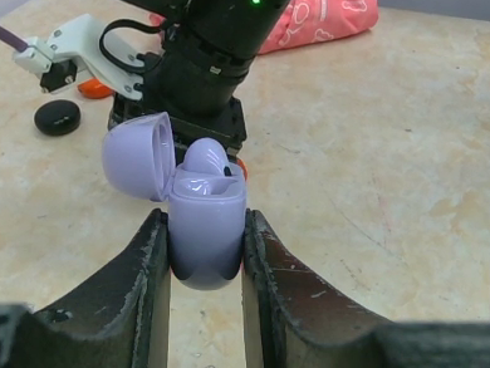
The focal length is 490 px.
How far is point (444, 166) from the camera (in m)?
0.453
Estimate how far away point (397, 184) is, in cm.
44.0
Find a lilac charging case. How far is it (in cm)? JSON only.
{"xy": [204, 190], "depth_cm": 12.6}
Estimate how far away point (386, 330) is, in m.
0.036
